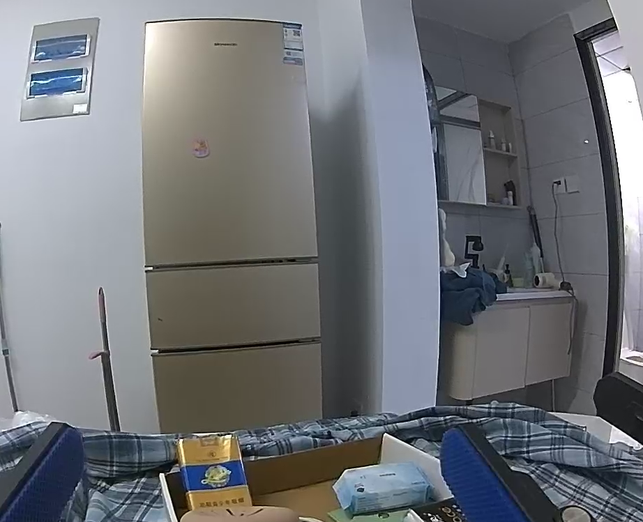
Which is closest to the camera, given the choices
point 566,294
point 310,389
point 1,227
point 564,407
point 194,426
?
point 194,426

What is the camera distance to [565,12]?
182.3cm

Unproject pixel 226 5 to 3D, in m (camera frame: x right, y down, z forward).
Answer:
(-0.414, -1.254, 1.784)

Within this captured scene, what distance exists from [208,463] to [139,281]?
1.455m

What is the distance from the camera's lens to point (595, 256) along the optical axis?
1856 mm

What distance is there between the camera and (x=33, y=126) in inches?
58.70

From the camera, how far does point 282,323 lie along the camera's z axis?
130.5 centimetres

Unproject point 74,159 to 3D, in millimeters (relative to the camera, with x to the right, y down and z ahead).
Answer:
(-1020, -455, 1555)

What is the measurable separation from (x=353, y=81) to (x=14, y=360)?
6.038ft

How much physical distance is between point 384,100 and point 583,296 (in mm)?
1422

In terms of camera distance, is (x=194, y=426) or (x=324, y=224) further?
(x=324, y=224)

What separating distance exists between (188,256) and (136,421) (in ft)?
2.864

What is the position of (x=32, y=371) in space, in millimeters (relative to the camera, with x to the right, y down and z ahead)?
(-1210, 452, 1464)

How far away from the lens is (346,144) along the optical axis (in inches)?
68.79

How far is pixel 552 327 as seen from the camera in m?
1.757

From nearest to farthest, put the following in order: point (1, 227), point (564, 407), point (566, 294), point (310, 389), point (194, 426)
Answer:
point (194, 426)
point (310, 389)
point (1, 227)
point (566, 294)
point (564, 407)

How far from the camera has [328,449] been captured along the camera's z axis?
1.327ft

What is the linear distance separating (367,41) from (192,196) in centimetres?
91.3

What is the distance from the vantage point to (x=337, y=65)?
1.783 meters

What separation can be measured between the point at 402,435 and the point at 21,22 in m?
2.256

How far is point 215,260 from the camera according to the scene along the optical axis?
4.077 feet

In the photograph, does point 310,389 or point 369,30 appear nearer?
point 310,389

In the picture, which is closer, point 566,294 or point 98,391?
point 98,391
